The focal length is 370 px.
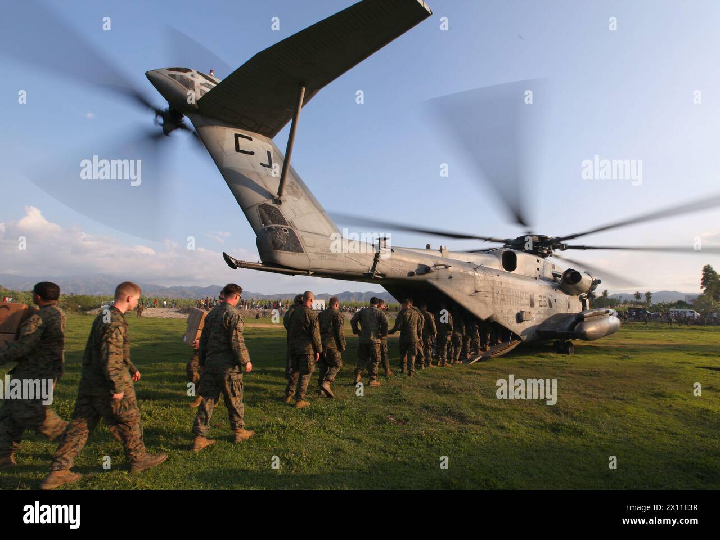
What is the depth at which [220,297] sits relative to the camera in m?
5.39

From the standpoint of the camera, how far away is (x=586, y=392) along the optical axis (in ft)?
25.1

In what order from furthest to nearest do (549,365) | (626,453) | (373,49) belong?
(549,365) → (373,49) → (626,453)

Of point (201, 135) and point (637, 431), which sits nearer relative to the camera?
point (637, 431)

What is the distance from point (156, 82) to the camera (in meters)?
7.05

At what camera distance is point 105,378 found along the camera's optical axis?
3793mm

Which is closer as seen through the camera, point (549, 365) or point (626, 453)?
point (626, 453)

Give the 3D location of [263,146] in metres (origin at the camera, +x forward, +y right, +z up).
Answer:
(7.83, -2.04, 2.60)

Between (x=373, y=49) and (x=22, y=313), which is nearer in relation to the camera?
(x=22, y=313)

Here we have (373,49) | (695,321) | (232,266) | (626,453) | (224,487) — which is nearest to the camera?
(224,487)

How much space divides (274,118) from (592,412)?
8049mm

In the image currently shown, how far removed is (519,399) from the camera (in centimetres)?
717

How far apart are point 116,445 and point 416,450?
12.2ft

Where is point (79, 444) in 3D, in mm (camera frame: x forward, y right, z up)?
(3735, -2823, -1754)

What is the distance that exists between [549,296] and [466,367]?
5882mm

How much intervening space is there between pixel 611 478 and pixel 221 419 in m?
5.10

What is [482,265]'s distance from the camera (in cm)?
1246

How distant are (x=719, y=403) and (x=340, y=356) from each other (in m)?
7.28

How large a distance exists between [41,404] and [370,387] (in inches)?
221

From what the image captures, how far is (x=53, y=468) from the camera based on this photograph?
3.56 m

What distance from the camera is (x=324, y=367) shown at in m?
7.57

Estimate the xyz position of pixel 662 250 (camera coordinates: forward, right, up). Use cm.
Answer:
(1128, 921, 58)

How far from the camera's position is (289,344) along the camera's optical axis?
693 centimetres
